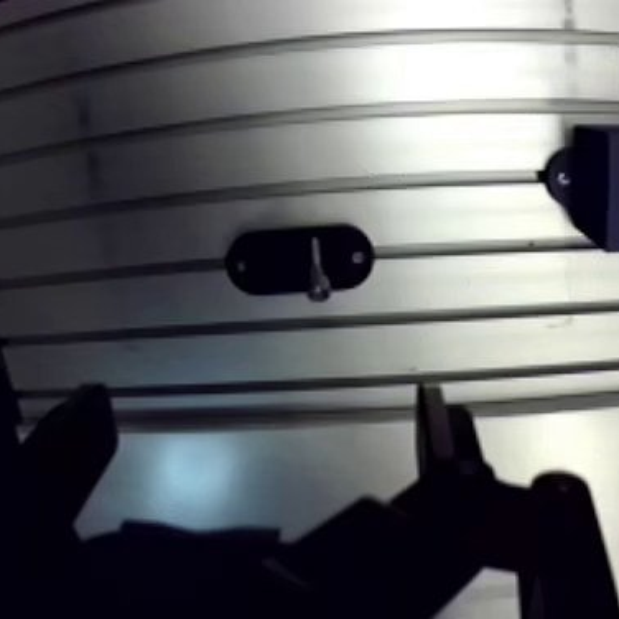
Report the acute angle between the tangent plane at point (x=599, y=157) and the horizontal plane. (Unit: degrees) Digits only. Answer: 85
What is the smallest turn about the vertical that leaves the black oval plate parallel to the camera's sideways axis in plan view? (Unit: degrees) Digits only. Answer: 3
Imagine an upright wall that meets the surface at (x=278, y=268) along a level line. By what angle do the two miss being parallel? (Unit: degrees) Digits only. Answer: 74
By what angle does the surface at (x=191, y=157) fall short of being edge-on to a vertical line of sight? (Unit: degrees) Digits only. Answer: 90
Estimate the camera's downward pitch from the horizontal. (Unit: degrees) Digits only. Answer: 70
